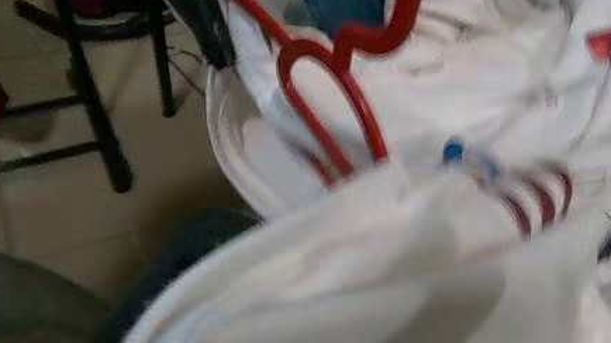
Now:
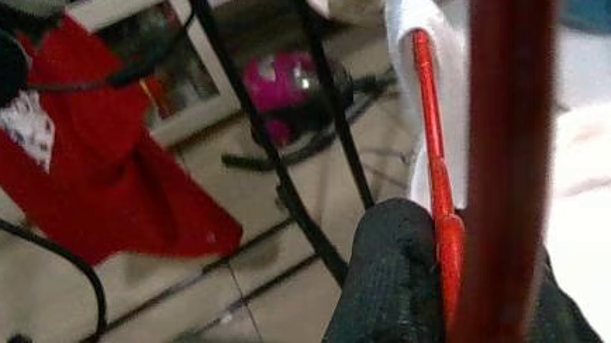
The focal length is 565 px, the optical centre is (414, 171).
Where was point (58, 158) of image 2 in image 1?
out of view
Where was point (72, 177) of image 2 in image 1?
out of view
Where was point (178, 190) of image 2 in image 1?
out of view
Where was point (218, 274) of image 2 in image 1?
out of view
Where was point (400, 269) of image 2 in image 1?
on the gripper
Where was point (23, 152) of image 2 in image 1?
out of view
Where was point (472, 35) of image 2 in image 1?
on the gripper
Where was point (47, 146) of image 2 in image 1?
out of view
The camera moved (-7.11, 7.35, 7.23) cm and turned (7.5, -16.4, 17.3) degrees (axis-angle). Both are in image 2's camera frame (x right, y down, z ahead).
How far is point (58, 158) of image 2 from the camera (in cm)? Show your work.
In image 1: out of view, so can't triangulate
Depth: about 83.0 cm
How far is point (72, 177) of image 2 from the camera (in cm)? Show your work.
In image 1: out of view, so can't triangulate
Depth: about 85.3 cm
